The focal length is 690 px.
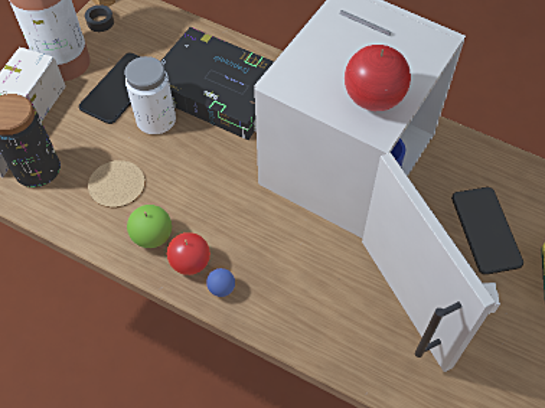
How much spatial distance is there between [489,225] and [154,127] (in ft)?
1.782

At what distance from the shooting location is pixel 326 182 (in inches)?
38.21

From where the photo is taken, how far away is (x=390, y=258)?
3.101 ft

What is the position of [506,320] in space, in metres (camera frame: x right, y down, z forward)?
(0.331, 0.165, 0.960)

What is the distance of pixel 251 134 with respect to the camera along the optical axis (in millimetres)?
1132

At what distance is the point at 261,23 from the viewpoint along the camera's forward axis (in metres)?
2.269

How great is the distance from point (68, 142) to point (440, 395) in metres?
0.690

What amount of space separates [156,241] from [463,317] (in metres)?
0.441

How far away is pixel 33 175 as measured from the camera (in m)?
1.052

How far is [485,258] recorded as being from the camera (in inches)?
39.51

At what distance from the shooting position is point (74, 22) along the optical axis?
113.2 cm

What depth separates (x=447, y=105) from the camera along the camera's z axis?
6.839ft

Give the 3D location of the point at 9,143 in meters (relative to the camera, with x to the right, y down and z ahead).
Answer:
(-0.364, -0.084, 0.984)

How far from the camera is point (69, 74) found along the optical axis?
119.0 cm

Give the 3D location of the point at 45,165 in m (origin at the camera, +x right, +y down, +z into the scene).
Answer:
(-0.336, -0.058, 1.050)
